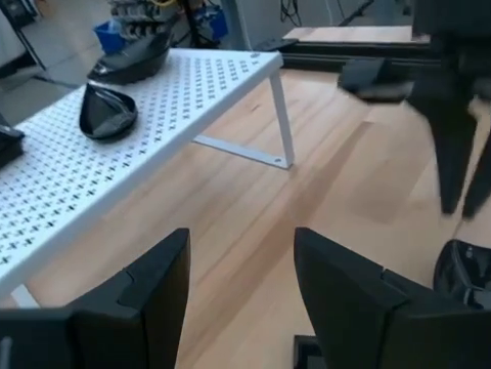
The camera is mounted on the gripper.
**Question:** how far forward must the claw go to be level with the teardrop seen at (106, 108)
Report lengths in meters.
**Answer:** 0.205 m.

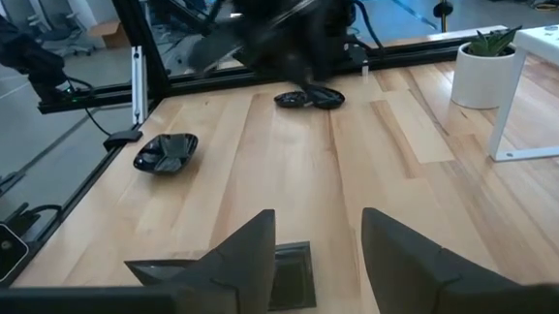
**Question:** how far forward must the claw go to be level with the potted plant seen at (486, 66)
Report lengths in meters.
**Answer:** 0.333 m.

